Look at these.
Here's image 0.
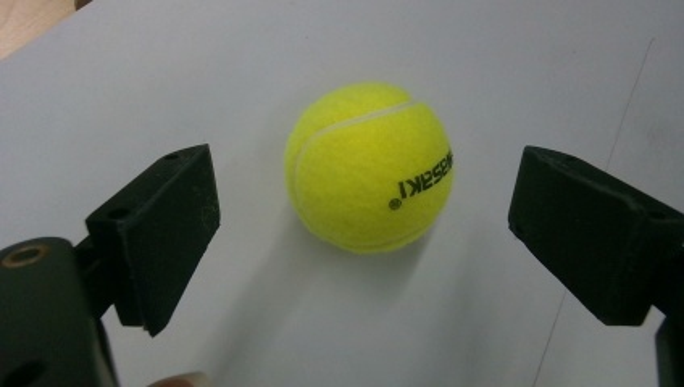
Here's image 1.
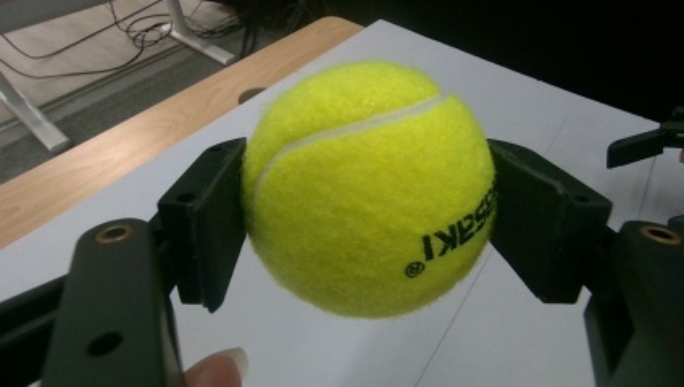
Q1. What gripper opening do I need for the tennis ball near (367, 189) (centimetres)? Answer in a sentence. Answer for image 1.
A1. To fit around the tennis ball near (367, 189), the fingers should spread 6.6 cm.

